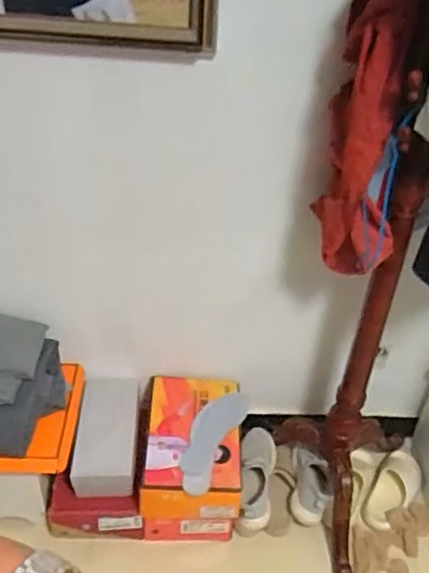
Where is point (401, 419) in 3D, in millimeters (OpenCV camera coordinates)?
(530, 378, 1751)

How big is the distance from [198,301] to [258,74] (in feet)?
1.906

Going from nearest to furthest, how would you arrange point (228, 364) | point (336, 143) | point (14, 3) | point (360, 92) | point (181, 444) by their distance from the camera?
point (360, 92)
point (336, 143)
point (14, 3)
point (181, 444)
point (228, 364)

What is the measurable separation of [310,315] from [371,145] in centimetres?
54.5

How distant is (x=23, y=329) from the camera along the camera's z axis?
1.423 m

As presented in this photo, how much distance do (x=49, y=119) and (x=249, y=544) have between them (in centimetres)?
108.1

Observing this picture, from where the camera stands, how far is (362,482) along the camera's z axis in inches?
62.29

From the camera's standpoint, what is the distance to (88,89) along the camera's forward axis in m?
1.216

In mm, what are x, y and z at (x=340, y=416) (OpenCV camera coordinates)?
(294, 302, 1447)

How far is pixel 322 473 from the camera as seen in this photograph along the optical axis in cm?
154.9

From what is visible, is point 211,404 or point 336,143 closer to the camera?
point 336,143

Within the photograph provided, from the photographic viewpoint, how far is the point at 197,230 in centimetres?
151.2

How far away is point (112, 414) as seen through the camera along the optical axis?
155.7cm

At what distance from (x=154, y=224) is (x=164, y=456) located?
1.770 ft

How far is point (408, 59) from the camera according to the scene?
94.1 cm

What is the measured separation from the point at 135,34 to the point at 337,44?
353 mm

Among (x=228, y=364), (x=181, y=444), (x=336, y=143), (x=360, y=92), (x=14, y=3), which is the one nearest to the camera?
(x=360, y=92)

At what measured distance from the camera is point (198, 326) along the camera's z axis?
1.595 meters

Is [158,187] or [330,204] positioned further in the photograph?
[158,187]

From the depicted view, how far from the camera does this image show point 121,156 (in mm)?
1368

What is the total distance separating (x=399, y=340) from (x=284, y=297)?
314mm

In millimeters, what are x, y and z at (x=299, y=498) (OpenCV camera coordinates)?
(212, 526, 1545)

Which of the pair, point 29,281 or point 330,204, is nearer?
point 330,204
